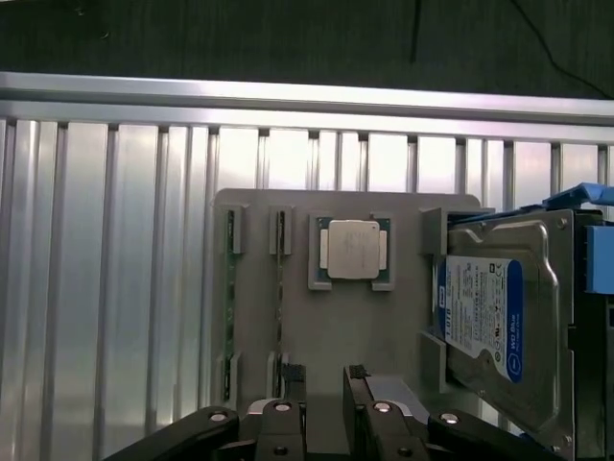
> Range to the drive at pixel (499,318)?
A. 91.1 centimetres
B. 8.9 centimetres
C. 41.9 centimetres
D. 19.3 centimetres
D
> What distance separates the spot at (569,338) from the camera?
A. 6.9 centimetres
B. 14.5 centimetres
B
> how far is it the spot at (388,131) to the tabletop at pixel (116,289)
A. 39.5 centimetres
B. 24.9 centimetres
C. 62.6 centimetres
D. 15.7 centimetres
B
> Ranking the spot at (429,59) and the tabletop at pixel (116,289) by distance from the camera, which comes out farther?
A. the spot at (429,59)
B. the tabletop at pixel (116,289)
A
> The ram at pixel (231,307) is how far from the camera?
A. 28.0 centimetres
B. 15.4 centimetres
A
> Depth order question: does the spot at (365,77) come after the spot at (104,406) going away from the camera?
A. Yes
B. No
A
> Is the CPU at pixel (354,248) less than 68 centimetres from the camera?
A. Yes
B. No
A
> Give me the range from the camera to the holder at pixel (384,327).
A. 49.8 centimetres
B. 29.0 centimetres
B
